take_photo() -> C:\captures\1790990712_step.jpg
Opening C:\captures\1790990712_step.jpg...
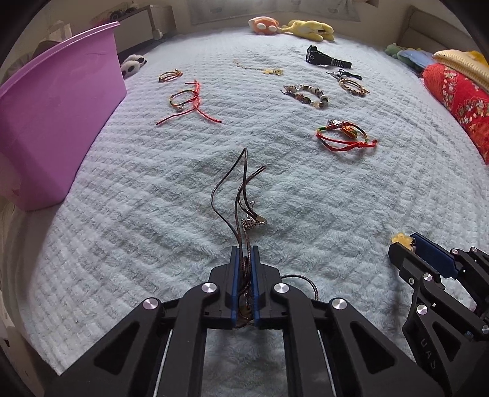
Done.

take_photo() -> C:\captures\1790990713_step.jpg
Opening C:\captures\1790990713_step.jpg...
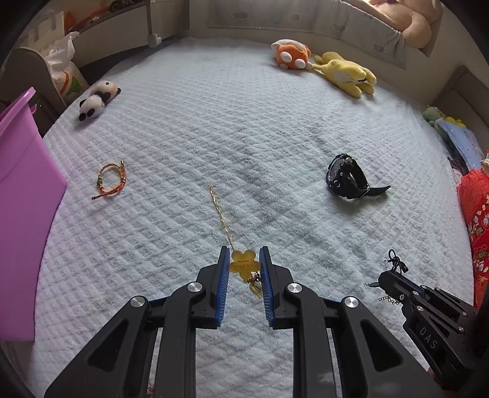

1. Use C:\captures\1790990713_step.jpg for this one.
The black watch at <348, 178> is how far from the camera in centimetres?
around 22.6 cm
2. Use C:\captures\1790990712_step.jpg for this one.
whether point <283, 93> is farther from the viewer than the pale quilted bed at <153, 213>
yes
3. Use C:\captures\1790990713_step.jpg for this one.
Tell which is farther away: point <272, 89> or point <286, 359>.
point <272, 89>
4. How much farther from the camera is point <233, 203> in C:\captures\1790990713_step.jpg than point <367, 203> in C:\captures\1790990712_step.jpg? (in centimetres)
8.7 cm
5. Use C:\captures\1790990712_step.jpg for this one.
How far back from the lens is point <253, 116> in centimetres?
around 20.6 cm
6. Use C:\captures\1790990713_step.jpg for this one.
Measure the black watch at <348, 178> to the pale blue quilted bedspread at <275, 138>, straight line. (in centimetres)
around 13.4 cm
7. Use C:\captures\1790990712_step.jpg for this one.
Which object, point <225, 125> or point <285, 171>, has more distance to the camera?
point <225, 125>
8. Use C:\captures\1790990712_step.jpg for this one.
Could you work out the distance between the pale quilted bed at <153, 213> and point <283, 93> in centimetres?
around 23.9 cm
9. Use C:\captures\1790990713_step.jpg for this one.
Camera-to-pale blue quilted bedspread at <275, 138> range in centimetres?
around 29.2 cm
